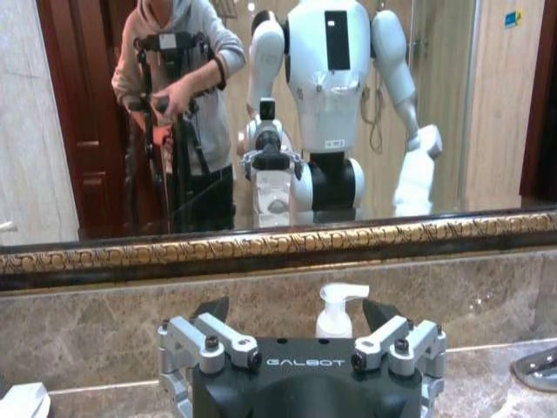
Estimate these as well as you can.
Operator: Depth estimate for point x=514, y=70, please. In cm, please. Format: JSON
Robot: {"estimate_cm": 147.4}
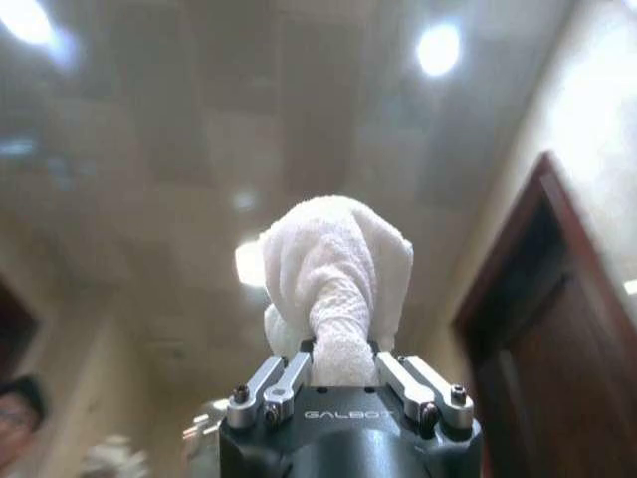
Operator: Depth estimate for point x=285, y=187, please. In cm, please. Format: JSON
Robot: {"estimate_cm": 139.1}
